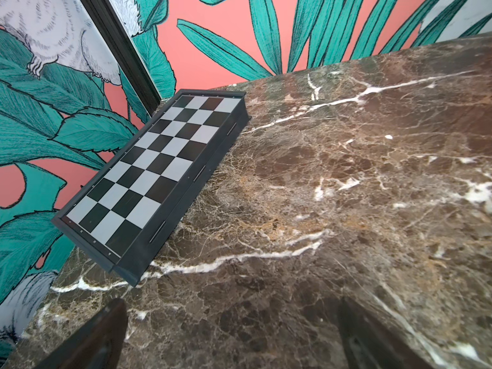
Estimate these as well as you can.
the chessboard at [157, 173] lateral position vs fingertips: 8.1 cm to the left
